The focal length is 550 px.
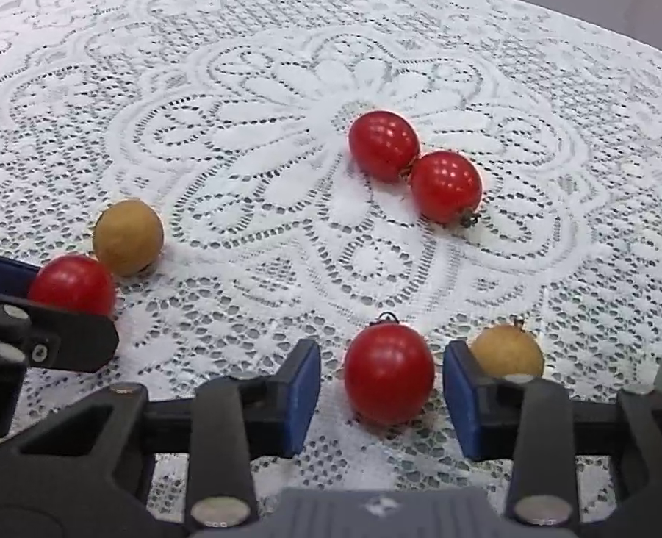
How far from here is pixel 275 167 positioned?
250 millimetres

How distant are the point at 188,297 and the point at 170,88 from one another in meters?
0.149

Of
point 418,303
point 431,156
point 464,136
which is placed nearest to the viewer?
point 418,303

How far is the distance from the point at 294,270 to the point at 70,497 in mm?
158

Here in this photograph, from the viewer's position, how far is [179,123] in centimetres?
27.0

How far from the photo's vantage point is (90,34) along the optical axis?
335 mm

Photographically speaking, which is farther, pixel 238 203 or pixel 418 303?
pixel 238 203

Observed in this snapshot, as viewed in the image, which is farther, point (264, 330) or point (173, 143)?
point (173, 143)

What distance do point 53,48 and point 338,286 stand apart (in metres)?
0.270

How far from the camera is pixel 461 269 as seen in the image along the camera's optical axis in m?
0.219

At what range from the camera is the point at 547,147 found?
0.287 meters

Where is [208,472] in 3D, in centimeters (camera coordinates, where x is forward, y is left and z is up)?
(6.9, 1.7, -2.7)

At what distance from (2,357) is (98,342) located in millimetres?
65

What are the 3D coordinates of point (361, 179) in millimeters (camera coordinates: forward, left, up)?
(251, -14, 41)

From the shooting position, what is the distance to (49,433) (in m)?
0.076

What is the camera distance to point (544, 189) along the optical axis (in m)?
0.258

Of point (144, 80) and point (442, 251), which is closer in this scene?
point (442, 251)

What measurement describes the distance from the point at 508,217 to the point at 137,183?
16.9cm

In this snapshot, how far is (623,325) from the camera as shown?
0.670ft

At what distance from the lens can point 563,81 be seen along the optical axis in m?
0.347

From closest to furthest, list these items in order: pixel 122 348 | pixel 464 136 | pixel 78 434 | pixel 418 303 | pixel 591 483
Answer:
pixel 78 434
pixel 591 483
pixel 122 348
pixel 418 303
pixel 464 136

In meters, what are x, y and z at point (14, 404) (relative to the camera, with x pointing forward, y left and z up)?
(0.100, 0.067, -0.030)

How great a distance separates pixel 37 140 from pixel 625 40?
0.487 meters
